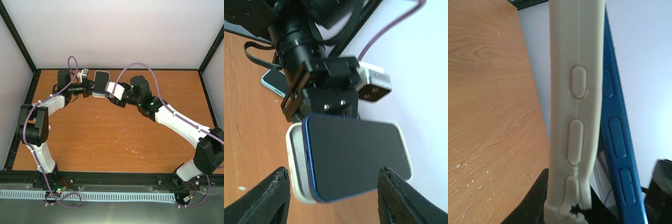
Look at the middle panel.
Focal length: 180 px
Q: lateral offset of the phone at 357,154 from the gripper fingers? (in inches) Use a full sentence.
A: The side-to-side move that centers the gripper on the phone at 357,154 is 0.9 inches to the right.
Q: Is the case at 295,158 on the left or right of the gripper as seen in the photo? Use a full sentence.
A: To center on the case at 295,158, the arm must translate left.
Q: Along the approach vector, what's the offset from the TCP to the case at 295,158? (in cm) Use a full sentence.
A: The approach depth from the fingertips to the case at 295,158 is about 5.5 centimetres.
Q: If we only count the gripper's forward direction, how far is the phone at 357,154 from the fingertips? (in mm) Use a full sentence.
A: Along the tool axis, the phone at 357,154 sits beyond the tool tip by 63 millimetres.
